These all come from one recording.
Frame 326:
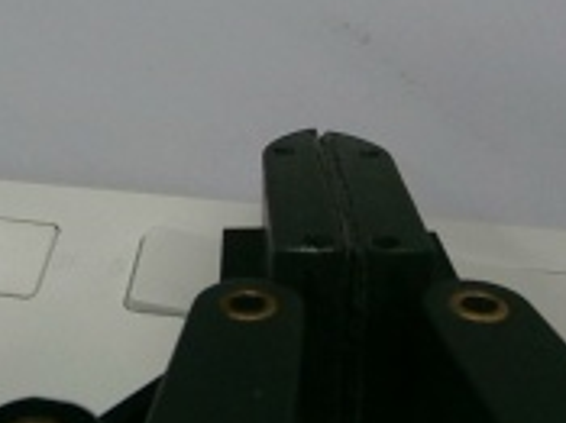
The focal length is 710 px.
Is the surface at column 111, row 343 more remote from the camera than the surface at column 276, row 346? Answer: yes
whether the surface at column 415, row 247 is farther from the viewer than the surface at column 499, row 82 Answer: no
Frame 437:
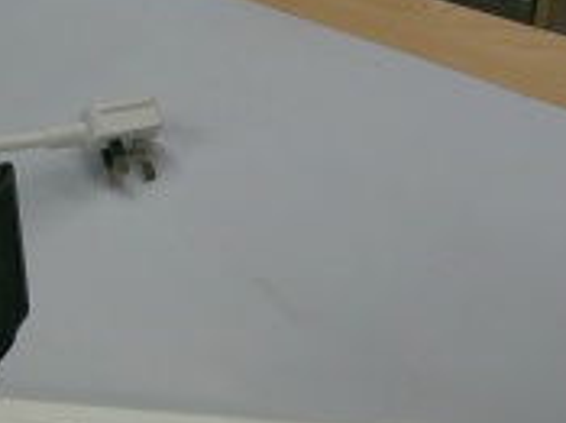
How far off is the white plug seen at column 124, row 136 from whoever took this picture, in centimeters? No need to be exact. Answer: 32
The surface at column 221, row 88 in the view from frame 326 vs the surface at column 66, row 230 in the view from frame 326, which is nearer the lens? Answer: surface at column 66, row 230 in the view from frame 326
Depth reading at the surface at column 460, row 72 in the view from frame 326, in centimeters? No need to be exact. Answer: 17
